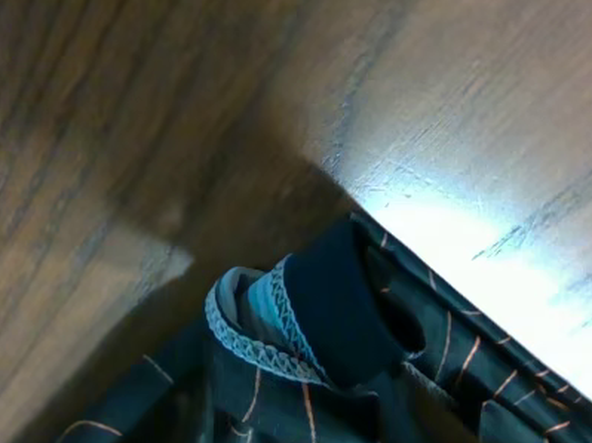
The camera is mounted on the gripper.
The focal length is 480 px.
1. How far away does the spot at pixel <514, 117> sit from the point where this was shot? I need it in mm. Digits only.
103
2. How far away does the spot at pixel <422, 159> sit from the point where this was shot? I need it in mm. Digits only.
106
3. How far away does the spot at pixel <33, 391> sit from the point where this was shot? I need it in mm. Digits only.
128
